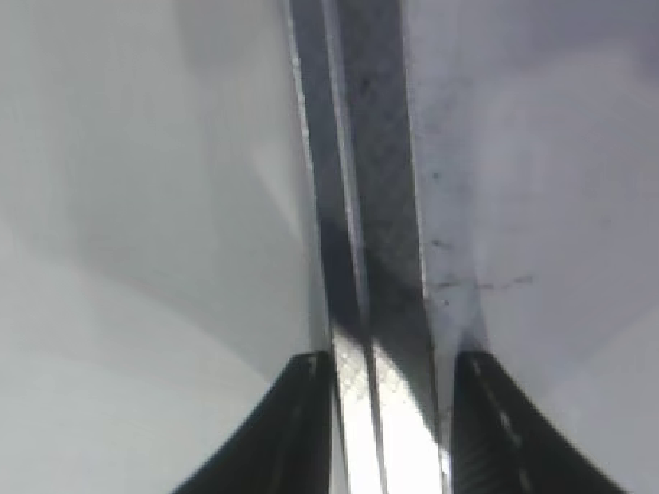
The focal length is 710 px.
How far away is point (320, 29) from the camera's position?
0.10 metres

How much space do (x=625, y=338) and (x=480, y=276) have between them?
0.03 metres

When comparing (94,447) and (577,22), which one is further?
(94,447)

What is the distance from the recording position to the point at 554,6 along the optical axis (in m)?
0.10

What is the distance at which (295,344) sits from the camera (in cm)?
12.5

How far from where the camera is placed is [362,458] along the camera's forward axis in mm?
132

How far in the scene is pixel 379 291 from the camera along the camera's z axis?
12.0cm

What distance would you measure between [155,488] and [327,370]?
43mm

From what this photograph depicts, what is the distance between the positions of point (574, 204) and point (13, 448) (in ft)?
0.34

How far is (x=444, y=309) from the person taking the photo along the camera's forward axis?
0.12m

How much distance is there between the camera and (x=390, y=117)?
0.11 m

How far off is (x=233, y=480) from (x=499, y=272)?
2.34 inches

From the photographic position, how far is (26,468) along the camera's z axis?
13.1cm

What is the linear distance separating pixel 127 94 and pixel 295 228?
0.03 meters

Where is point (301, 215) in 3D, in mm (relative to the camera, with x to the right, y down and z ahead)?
(-5, -5, 116)

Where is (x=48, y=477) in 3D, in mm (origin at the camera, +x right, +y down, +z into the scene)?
(-49, 40, 132)

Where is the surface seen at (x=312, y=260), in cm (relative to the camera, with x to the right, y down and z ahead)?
(-0.3, 0.2, 12.0)

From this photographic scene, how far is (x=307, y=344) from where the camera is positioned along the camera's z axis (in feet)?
0.41

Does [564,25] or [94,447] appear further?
[94,447]
